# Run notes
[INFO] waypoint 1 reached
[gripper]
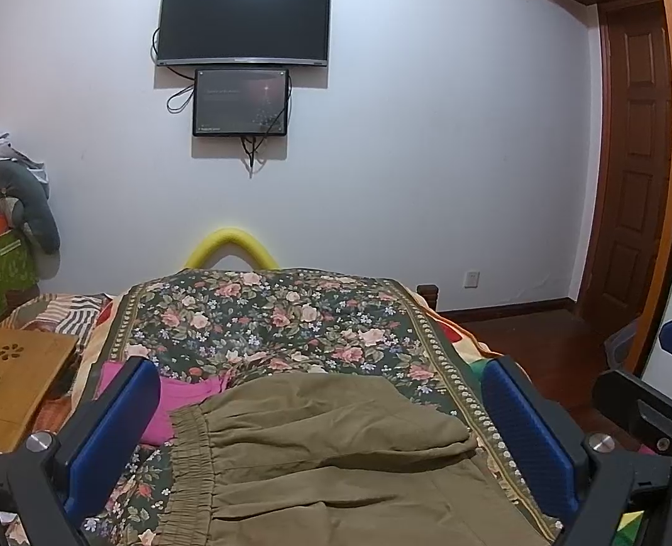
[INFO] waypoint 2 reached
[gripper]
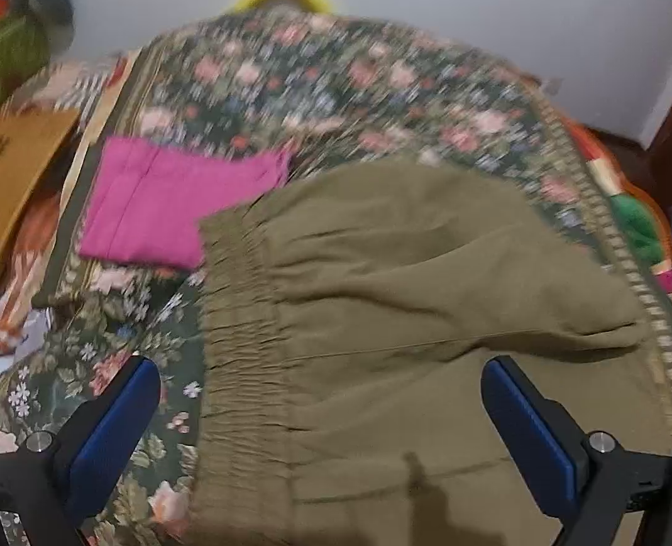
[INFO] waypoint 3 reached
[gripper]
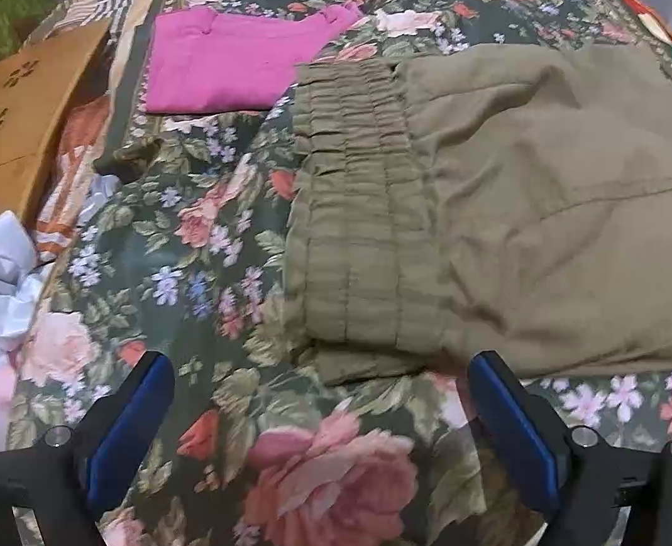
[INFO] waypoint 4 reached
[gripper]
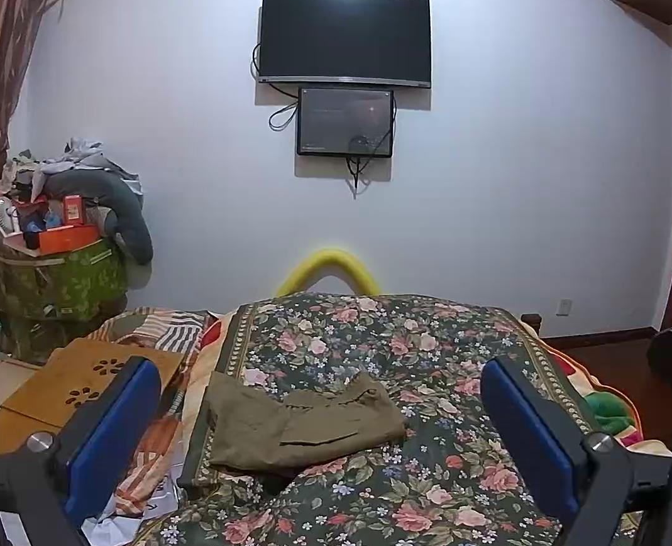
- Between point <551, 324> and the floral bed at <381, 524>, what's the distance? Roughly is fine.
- 6 ft
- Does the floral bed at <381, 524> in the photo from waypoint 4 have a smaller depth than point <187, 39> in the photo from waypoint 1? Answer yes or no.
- Yes
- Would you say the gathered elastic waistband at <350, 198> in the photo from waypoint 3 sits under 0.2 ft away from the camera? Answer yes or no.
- No
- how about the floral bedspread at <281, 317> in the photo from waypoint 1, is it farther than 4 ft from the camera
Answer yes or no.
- No
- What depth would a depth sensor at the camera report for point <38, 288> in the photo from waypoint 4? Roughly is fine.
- 4 ft
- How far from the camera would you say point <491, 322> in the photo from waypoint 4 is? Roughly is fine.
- 3 ft
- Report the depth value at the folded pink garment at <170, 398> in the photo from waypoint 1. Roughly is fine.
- 2 ft
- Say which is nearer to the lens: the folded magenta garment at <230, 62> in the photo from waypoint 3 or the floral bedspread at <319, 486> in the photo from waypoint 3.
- The floral bedspread
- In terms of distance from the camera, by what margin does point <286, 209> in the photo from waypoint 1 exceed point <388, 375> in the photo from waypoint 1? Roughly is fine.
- 3 ft
